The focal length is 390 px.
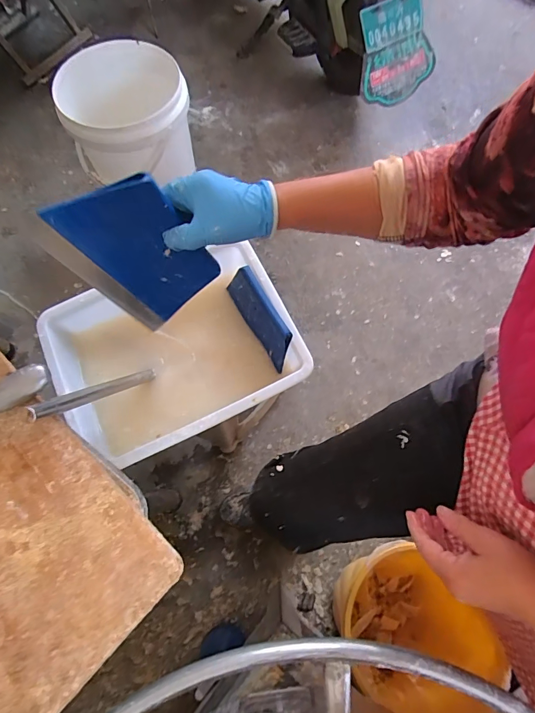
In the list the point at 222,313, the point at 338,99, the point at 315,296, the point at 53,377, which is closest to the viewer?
the point at 53,377

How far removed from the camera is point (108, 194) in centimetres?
34.8

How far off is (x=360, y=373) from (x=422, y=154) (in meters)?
0.678

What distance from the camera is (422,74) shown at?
1.055m

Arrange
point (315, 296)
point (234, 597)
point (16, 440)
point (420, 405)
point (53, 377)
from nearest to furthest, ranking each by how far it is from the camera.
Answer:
point (16, 440), point (420, 405), point (53, 377), point (234, 597), point (315, 296)

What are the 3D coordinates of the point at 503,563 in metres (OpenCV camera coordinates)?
(0.200, 0.176, 0.331)

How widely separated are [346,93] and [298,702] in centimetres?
152.9

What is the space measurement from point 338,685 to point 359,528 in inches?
6.04

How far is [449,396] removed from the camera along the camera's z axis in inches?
18.04

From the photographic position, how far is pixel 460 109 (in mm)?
1327

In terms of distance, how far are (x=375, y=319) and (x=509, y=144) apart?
0.804m

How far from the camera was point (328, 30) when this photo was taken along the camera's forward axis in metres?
1.100

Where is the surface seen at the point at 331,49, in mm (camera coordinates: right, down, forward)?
(188, -906, 1150)

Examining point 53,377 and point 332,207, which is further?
point 53,377

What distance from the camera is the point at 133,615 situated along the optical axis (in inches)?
13.80

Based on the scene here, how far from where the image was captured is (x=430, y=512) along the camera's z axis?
1.400 ft

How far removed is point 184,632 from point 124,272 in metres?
0.760

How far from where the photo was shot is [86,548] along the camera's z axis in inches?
14.53

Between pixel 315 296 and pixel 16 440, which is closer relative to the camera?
pixel 16 440

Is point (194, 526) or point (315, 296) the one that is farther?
point (315, 296)

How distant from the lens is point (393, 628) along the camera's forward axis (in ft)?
2.527

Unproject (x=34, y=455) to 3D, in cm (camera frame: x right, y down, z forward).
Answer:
(-24.0, 10.2, 40.2)

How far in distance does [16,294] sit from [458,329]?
123.9 cm
